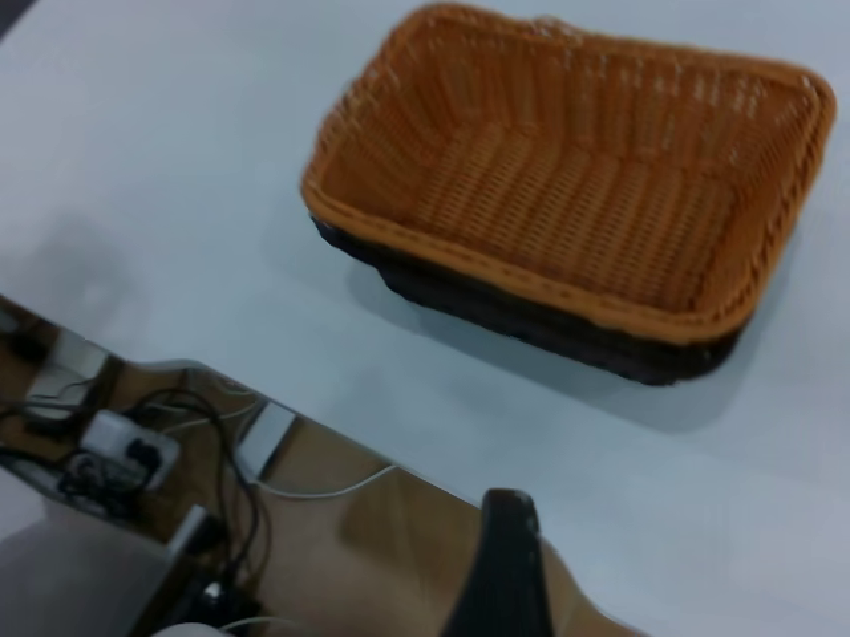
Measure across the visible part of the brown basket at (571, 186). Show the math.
Real size ≈ 29.9 cm
Opposite edges: (344, 94), (783, 247)
Apparent size = √((783 - 344)² + (247 - 94)²) = 465 px
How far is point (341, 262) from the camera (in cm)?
66.3
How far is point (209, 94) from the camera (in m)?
0.778
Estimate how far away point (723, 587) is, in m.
0.499
